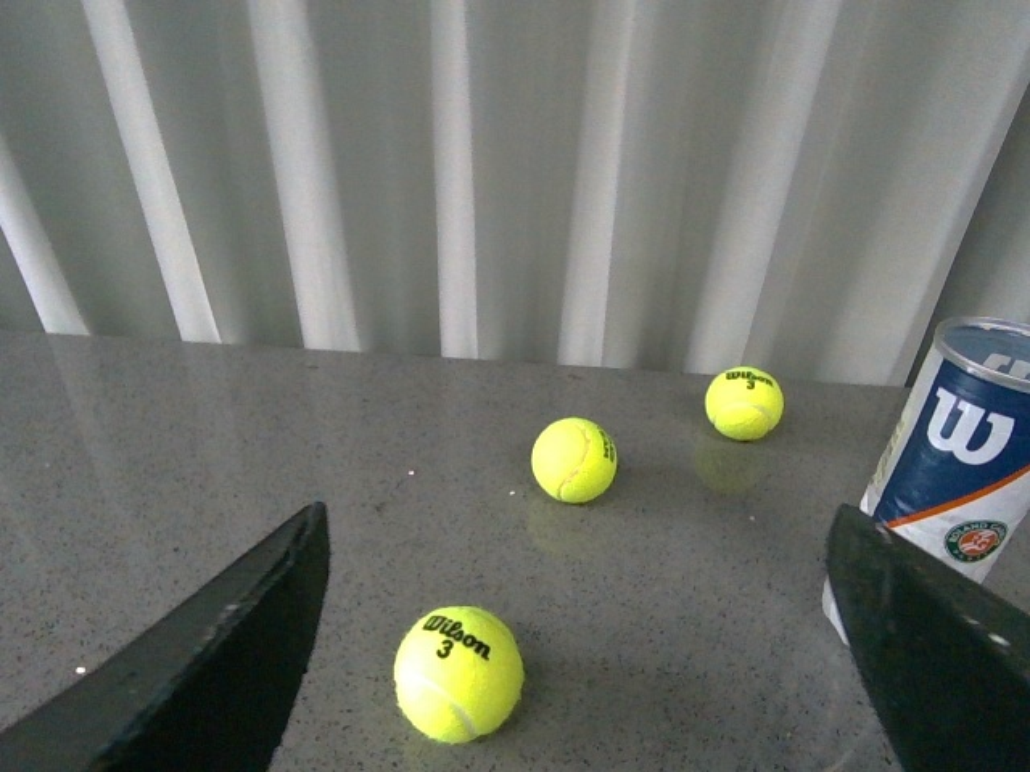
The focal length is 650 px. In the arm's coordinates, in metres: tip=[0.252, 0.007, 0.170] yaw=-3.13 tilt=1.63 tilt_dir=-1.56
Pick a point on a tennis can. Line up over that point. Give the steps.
Tennis can: at (958, 467)
Where the gripper would land: below the picture
Gap right in the picture ≈ 0.212 m
Gap up in the picture ≈ 0.185 m
Picture right, in the arm's axes = (cos(yaw), sin(yaw)) = (cos(-3.13), sin(-3.13)) = (-1.000, -0.012)
Picture up, in the arm's axes = (-sin(yaw), cos(yaw)) = (0.012, -1.000)
Move = gap right * picture right + gap up * picture up = 0.212 * (-1.000, -0.012) + 0.185 * (0.012, -1.000) = (-0.210, -0.188) m
Target = tip + move = (0.252, 0.007) + (-0.210, -0.188) = (0.042, -0.181) m
Length of the move = sqrt((-0.210)^2 + (-0.188)^2) = 0.282 m
Lined up before moving (within 0.02 m)? 0.282 >= 0.02, so no
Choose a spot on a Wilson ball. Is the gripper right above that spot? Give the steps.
Wilson ball: at (459, 673)
Where the gripper would land: below the picture
Gap right in the picture ≈ -0.030 m
Gap up in the picture ≈ 0.138 m
Picture right, in the arm's axes = (cos(yaw), sin(yaw)) = (cos(-3.13), sin(-3.13)) = (-1.000, -0.012)
Picture up, in the arm's axes = (-sin(yaw), cos(yaw)) = (0.012, -1.000)
Move = gap right * picture right + gap up * picture up = -0.030 * (-1.000, -0.012) + 0.138 * (0.012, -1.000) = (0.032, -0.138) m
Target = tip + move = (0.252, 0.007) + (0.032, -0.138) = (0.284, -0.131) m
Length of the move = sqrt(0.032^2 + (-0.138)^2) = 0.142 m
Lined up (within 0.02 m)? 0.142 >= 0.02, so no
